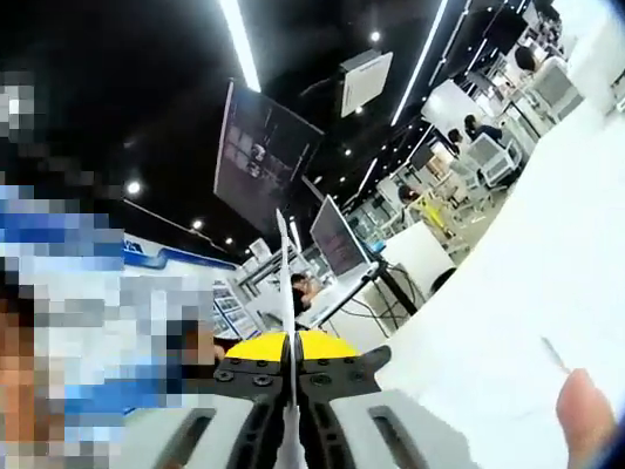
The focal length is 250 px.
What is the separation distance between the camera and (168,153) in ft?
7.275

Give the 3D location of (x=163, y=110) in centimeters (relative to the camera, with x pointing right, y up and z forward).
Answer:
(-135.6, 113.8, 175.4)

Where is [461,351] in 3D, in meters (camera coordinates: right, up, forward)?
(0.218, -0.170, 0.280)

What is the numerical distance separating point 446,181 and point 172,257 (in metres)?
4.814

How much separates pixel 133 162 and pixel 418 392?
9.108 feet

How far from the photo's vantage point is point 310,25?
72.75 inches

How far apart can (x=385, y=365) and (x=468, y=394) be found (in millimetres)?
238

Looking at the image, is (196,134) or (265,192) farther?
(196,134)

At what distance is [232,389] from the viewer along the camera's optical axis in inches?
2.46

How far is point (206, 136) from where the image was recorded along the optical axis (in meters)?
2.405

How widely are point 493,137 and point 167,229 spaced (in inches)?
180.72

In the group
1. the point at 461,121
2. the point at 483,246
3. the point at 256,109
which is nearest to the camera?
the point at 483,246

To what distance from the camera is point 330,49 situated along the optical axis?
2.312m

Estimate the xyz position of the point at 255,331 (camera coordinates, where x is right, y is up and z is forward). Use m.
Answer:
(-0.947, -1.660, 3.887)

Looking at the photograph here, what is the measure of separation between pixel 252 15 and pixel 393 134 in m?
4.427

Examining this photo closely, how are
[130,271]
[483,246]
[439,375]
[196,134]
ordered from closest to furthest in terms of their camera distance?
[439,375]
[483,246]
[130,271]
[196,134]

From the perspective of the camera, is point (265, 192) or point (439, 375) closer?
point (439, 375)

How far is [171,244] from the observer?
3553 mm

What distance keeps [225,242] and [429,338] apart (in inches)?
194.09

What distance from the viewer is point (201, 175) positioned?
9.445 feet

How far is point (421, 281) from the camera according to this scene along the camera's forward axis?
1874 millimetres

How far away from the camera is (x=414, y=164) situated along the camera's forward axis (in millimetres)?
4661
